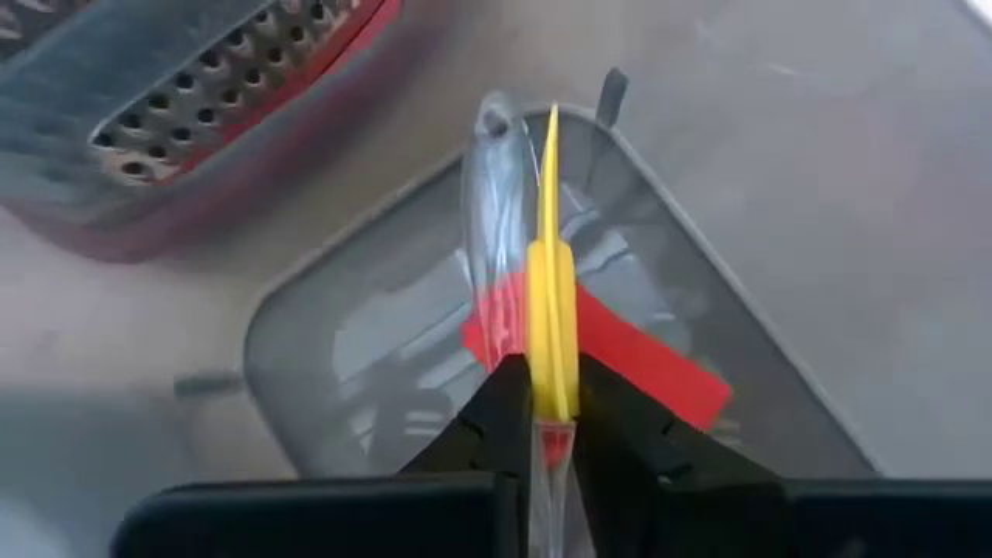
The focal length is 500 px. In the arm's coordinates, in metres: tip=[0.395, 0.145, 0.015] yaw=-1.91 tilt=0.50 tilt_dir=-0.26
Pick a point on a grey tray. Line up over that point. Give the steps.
Grey tray: pixel (744, 335)
Going straight down, the gripper lands at: (543, 369)
Error right in the image ≈ 0.049 m
Error up in the image ≈ 0.008 m
Image right, in the arm's axes = (cos(yaw), sin(yaw)) = (cos(-1.91), sin(-1.91)) = (-0.333, -0.943)
Image up, in the arm's axes = (-sin(yaw), cos(yaw)) = (0.943, -0.333)
Move = error right × image right + error up × image up = 0.049 × (-0.333, -0.943) + 0.008 × (0.943, -0.333) = (-0.009, -0.049) m
Goal = tip + move = (0.395, 0.145) + (-0.009, -0.049) = (0.386, 0.096) m
Distance to move = √((-0.009)² + (-0.049)²) = 0.050 m
Lined up before the move (within 0.02 m)? 0.050 ≥ 0.02, so no
